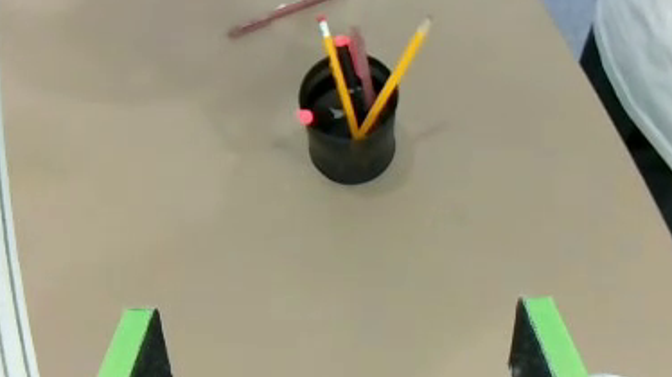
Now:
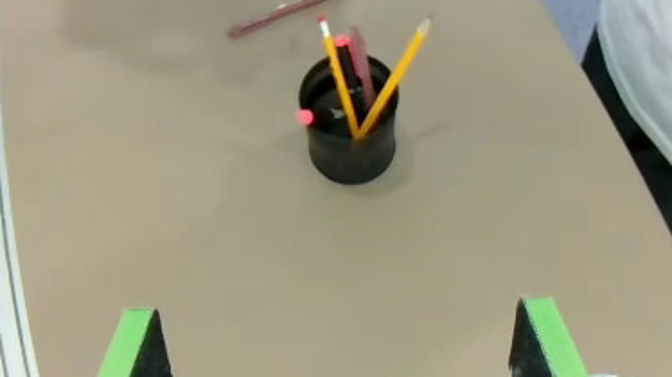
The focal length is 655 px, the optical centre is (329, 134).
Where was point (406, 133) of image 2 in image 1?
[406, 133]
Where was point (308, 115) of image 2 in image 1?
[307, 115]
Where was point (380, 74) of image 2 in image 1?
[379, 74]
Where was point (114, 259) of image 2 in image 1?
[114, 259]
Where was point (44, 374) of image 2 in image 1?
[44, 374]
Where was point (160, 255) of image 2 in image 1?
[161, 255]
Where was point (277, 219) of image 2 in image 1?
[277, 219]
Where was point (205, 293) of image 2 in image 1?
[206, 293]
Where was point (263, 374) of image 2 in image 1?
[263, 374]
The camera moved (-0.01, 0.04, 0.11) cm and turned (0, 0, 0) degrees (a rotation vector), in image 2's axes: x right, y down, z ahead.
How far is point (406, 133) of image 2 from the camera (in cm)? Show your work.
Same point in image 1: (406, 133)
Lens distortion: small
Without the rotation = (406, 133) rotated by (0, 0, 0) degrees = (406, 133)
Disparity in x = 406 - 406 = 0 px, too small to triangulate
Estimated depth ~ 62.3 cm
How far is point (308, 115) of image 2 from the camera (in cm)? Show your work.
Same point in image 1: (307, 115)
Lens distortion: small
Without the rotation = (307, 115) rotated by (0, 0, 0) degrees = (307, 115)
Disparity in x = 307 - 308 = -1 px, too small to triangulate
Estimated depth ~ 51.7 cm
